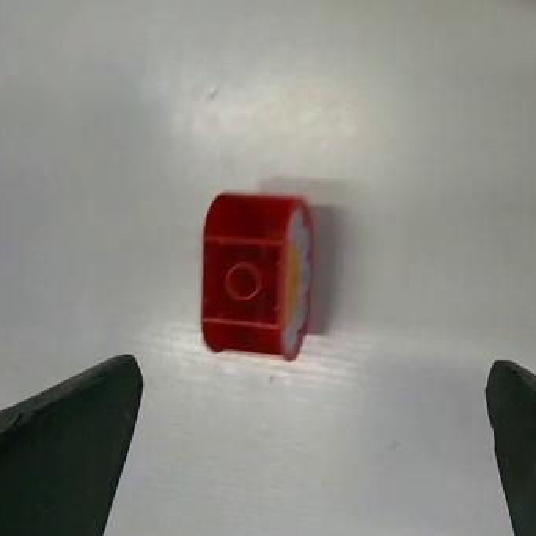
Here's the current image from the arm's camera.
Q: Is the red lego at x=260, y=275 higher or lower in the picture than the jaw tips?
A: higher
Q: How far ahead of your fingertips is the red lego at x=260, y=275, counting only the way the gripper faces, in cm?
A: 5.9cm
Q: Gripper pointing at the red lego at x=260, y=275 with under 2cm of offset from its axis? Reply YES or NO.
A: NO
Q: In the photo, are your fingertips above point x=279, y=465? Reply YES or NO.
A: YES
